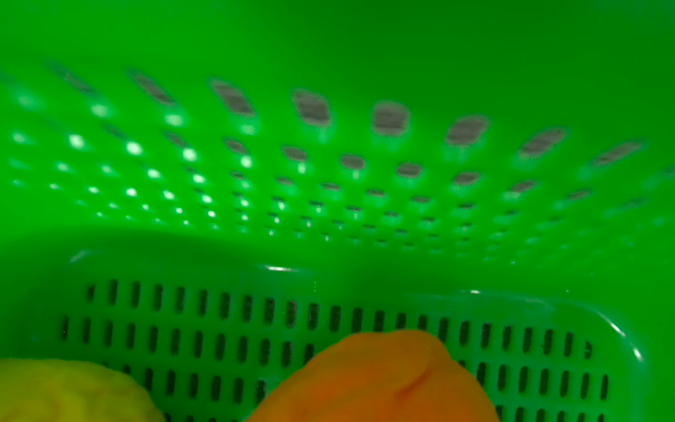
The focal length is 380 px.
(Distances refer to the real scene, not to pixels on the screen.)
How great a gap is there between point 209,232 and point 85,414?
0.046 meters

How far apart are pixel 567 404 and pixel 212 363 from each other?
0.368 ft

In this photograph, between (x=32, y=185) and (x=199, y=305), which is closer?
(x=32, y=185)

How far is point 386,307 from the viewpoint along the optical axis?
11.3 centimetres

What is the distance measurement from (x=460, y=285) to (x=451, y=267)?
0.012 m

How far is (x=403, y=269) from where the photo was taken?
0.106 metres

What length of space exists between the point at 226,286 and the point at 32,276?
0.054 metres

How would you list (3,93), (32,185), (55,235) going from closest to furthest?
(3,93), (32,185), (55,235)

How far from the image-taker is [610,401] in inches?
4.10

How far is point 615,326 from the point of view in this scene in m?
0.104

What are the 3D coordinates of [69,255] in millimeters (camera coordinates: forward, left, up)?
(122, 78, -13)

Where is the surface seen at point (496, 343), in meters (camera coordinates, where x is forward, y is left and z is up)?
(0.109, -0.050, -0.039)

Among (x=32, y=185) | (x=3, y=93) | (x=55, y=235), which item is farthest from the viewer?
(x=55, y=235)

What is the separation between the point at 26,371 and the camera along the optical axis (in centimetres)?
8.9

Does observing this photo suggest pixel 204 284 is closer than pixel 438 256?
No

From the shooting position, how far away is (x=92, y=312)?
0.404 feet

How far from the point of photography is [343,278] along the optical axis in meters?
0.115

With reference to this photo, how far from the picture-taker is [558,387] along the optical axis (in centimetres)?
10.6

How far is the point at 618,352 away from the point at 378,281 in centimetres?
7.9

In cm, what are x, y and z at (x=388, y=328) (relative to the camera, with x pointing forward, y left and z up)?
(11.2, -1.6, -3.4)

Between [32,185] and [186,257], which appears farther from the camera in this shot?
[186,257]

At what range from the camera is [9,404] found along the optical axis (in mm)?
81

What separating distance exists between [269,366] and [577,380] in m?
0.097
